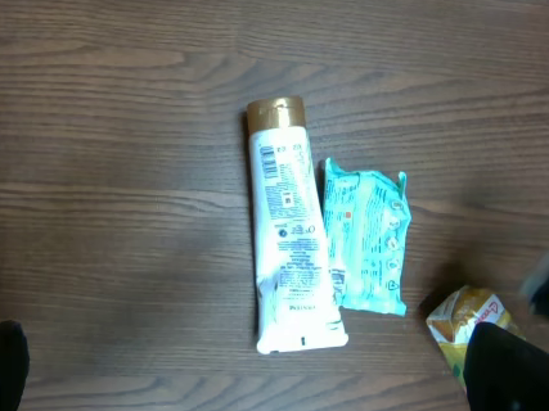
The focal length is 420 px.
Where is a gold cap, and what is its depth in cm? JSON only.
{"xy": [273, 113], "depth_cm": 33.2}
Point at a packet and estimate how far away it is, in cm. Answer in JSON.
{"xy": [368, 217], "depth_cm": 35.6}
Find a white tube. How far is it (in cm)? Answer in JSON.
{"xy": [298, 316], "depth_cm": 34.0}
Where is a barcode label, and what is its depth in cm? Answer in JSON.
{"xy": [268, 152], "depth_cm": 33.2}
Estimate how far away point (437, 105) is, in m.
0.396
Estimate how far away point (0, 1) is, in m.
0.350
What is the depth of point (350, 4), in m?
0.388
